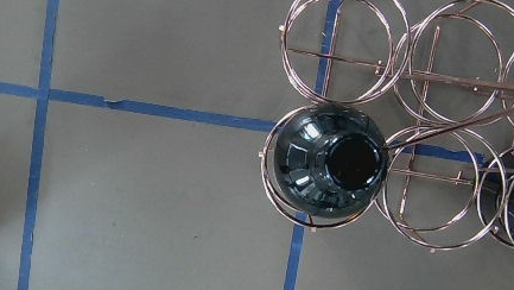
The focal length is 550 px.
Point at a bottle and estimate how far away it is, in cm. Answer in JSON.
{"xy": [330, 153], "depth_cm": 24.0}
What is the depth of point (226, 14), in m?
0.481
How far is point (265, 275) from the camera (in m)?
0.509
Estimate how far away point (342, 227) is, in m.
0.503
